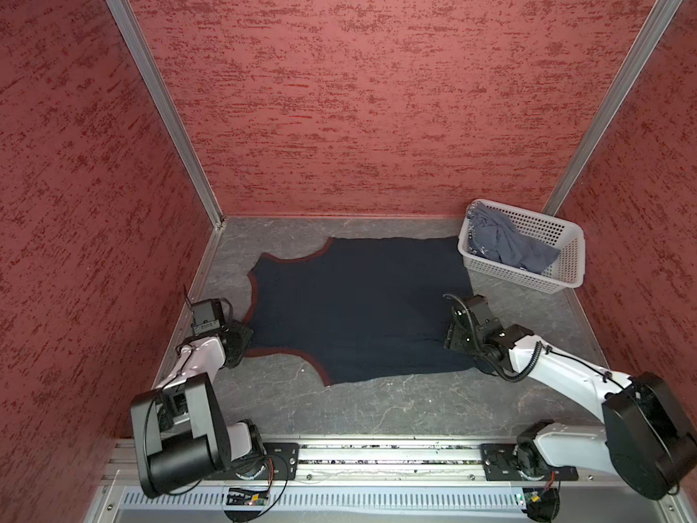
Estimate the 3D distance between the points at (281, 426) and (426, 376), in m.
0.371
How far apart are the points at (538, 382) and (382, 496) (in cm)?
41.1
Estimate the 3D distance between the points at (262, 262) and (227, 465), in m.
0.725
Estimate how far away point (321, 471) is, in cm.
74.4
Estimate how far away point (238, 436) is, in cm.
61.4
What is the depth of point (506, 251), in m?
1.045
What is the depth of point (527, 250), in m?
1.091
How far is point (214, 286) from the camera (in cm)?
105.6
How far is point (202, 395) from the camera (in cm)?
44.4
